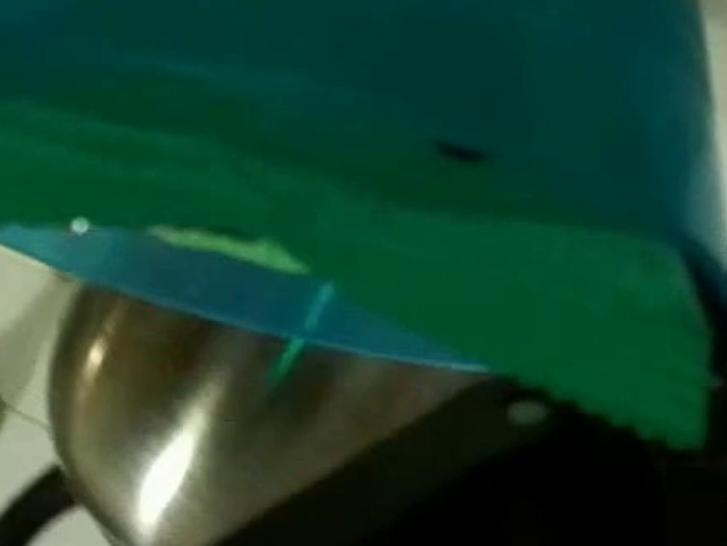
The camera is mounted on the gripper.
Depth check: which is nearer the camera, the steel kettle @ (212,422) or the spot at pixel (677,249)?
The spot at pixel (677,249)
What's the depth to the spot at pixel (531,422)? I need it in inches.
4.6 in
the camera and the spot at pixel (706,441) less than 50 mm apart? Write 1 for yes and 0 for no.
0
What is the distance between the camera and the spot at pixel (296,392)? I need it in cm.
41.2 cm
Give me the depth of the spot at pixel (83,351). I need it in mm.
435 mm
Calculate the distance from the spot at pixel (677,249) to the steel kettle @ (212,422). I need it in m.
0.315 m
